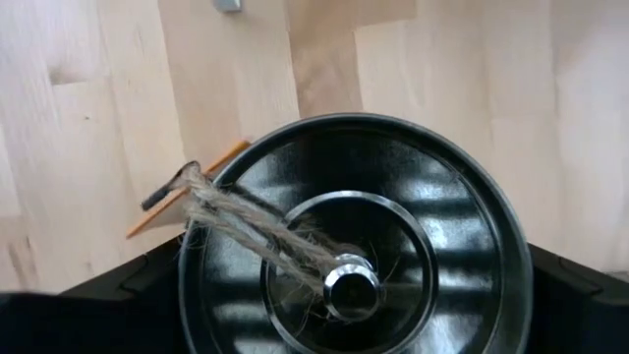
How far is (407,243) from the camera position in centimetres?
8.3

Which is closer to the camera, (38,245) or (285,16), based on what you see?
(285,16)

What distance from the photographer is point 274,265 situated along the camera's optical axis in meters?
0.083

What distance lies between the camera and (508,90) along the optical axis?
0.231 metres

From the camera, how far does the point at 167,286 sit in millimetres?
69

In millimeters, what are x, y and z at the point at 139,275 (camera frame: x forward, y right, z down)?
(65, -35, 20)

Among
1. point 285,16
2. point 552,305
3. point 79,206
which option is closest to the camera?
point 552,305

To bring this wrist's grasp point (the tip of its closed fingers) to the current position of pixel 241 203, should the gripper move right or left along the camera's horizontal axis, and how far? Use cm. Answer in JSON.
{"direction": "left", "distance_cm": 2.9}

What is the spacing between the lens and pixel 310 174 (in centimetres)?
8.4

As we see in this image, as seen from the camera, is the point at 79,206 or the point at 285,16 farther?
the point at 79,206

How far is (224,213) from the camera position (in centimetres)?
8.1

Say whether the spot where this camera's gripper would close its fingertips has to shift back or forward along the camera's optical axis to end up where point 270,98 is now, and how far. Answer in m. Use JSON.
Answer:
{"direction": "forward", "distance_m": 0.129}

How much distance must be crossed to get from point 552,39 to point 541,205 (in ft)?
0.393

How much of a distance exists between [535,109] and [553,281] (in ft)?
0.701

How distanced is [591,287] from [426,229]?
1.31 inches

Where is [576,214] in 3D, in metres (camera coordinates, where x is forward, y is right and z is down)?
(0.240, 0.199, 0.030)

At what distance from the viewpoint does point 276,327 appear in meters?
0.084

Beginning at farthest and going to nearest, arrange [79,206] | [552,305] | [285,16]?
[79,206] > [285,16] > [552,305]

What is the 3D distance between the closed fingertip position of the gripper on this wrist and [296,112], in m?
0.147

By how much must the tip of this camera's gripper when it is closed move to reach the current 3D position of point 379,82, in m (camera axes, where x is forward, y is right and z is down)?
(0.125, 0.038, -0.087)

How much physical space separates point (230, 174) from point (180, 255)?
0.022 meters

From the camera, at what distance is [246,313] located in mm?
84

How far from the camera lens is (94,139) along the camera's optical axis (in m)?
0.245

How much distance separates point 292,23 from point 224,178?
187mm

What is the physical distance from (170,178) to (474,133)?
232 millimetres

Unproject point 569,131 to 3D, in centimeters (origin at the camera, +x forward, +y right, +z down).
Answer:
(23.3, 18.8, -3.3)

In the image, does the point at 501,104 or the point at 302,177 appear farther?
the point at 501,104
